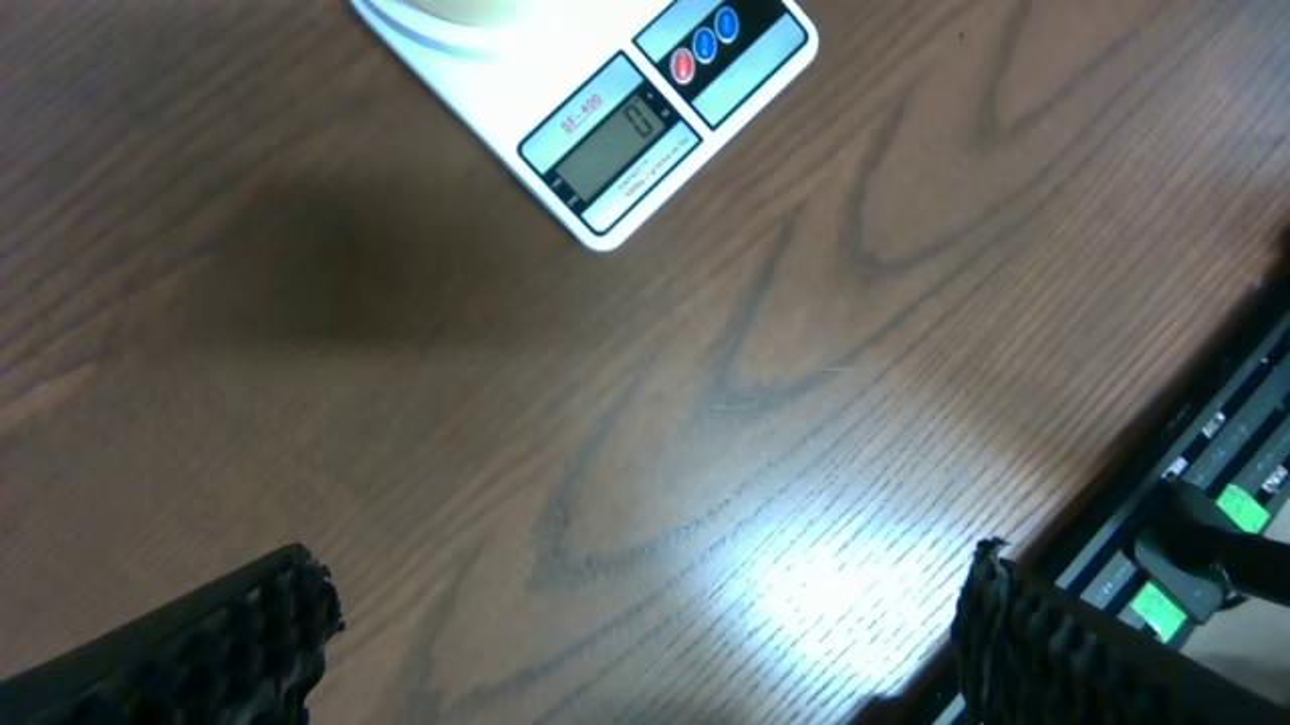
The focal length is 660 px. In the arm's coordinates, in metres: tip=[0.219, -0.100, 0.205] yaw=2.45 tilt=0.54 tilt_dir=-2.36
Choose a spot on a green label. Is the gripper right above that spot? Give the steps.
Green label: at (1153, 605)
Going straight down, the gripper lands at: (621, 471)
Offset right in the image ≈ 0.254 m
Offset up in the image ≈ -0.062 m
Image right, in the arm's axes = (cos(yaw), sin(yaw)) = (cos(2.45), sin(2.45)) = (-0.770, 0.638)
Image up, in the arm's axes = (-sin(yaw), cos(yaw)) = (-0.638, -0.770)
Move = offset right * image right + offset up * image up = 0.254 * (-0.770, 0.638) + (-0.062) * (-0.638, -0.770) = (-0.156, 0.210) m
New position = tip + move = (0.219, -0.100) + (-0.156, 0.210) = (0.063, 0.110) m
Length of the move = sqrt((-0.156)^2 + 0.210^2) = 0.262 m
Lined up (within 0.02 m)? 0.262 >= 0.02, so no
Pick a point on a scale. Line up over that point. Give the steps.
Scale: at (607, 89)
Going straight down, the gripper lands at: (621, 471)
Offset right in the image ≈ -0.010 m
Offset up in the image ≈ 0.174 m
Image right, in the arm's axes = (cos(yaw), sin(yaw)) = (cos(2.45), sin(2.45)) = (-0.770, 0.638)
Image up, in the arm's axes = (-sin(yaw), cos(yaw)) = (-0.638, -0.770)
Move = offset right * image right + offset up * image up = -0.010 * (-0.770, 0.638) + 0.174 * (-0.638, -0.770) = (-0.103, -0.140) m
New position = tip + move = (0.219, -0.100) + (-0.103, -0.140) = (0.116, -0.240) m
Length of the move = sqrt((-0.103)^2 + (-0.140)^2) = 0.174 m
Lined up before the move (within 0.02 m)? 0.174 >= 0.02, so no
